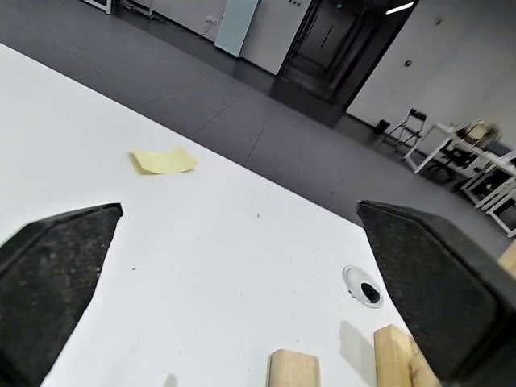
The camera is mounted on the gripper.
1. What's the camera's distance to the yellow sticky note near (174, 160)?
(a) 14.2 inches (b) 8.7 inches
(a) 14.2 inches
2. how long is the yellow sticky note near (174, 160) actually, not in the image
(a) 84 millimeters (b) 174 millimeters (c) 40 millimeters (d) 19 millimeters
(a) 84 millimeters
